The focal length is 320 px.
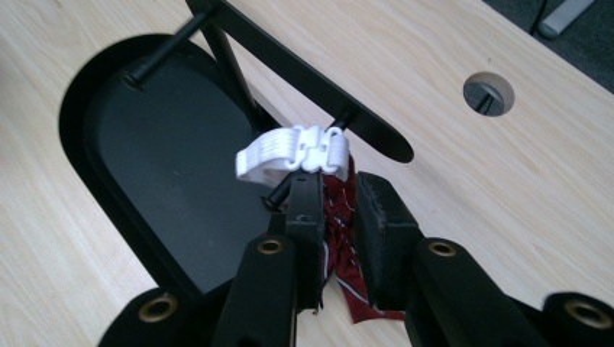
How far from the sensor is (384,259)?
0.241 feet

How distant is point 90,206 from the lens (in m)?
0.286

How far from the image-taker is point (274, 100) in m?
0.308

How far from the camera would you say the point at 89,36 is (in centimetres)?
34.0

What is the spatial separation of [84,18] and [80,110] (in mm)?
123

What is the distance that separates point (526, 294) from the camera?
25.3 centimetres

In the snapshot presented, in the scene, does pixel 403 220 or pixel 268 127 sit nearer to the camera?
pixel 403 220

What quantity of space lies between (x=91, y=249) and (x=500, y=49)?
0.432 m

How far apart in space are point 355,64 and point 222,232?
20.7 cm

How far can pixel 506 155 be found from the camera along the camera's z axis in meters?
0.285

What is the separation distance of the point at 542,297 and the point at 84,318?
1.232 feet

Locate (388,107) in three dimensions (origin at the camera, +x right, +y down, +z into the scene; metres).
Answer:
(0.079, -0.063, 0.302)

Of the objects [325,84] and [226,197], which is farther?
[226,197]

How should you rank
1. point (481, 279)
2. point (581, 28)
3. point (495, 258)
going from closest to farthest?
point (481, 279)
point (495, 258)
point (581, 28)

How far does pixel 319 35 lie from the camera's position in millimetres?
328

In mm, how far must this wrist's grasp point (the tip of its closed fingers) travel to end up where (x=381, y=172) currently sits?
182

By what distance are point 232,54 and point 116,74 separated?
0.200 meters

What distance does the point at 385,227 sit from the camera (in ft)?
0.236

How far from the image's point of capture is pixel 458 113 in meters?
0.298

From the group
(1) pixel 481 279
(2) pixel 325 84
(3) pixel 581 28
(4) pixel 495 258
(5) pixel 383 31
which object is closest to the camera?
(1) pixel 481 279

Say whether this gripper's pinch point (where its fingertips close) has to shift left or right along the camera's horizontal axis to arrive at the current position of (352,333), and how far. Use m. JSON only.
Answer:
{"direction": "right", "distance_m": 0.028}

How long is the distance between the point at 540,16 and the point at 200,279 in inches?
60.52

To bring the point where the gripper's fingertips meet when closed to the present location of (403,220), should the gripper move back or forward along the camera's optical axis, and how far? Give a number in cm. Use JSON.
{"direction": "back", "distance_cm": 4.0}

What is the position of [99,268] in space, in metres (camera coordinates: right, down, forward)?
(-0.179, 0.082, 0.270)

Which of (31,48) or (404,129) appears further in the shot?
(31,48)

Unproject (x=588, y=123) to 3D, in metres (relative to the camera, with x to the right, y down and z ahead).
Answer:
(0.262, -0.046, 0.291)

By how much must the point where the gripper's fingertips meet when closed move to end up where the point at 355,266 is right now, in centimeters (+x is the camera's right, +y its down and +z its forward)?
(2.5, 5.9, 10.7)
